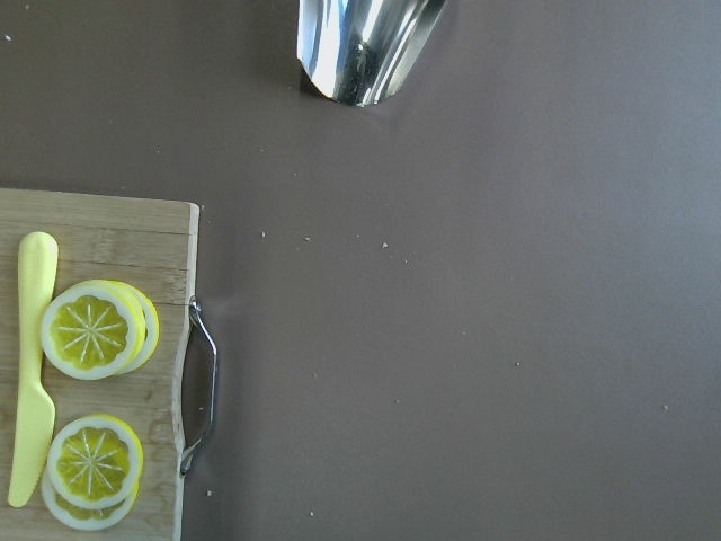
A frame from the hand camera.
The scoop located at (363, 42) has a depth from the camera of 32.2 cm.
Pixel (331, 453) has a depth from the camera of 34.8 cm.
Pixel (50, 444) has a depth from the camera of 31.9 cm.
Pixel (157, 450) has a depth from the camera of 32.6 cm.
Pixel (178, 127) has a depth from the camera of 33.7 cm.
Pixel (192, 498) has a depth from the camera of 34.5 cm.
